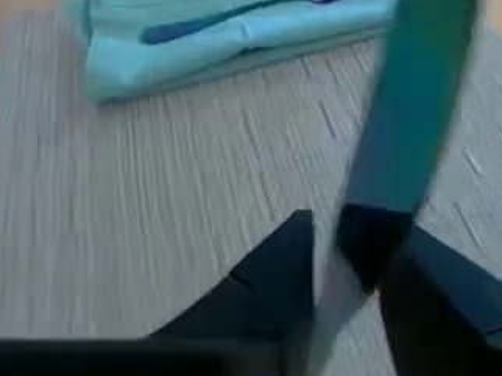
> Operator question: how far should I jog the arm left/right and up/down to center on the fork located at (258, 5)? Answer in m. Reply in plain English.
You point straight at the fork located at (258, 5) after moving 0.050 m to the left and 0.027 m up.
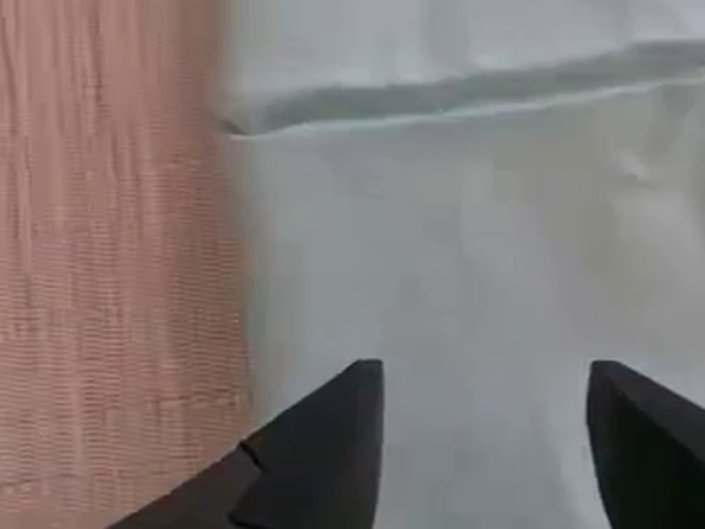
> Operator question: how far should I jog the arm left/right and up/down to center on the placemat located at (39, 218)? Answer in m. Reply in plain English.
You point straight at the placemat located at (39, 218) after moving 0.105 m to the left and 0.014 m up.
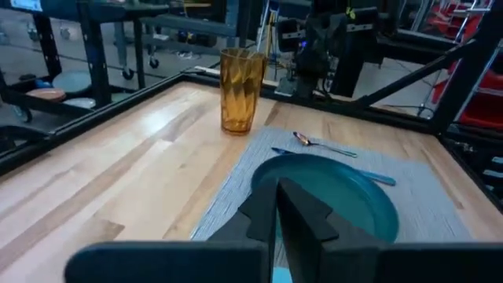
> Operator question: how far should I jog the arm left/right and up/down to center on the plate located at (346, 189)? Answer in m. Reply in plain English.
You point straight at the plate located at (346, 189) after moving 0.143 m to the right and 0.158 m down.
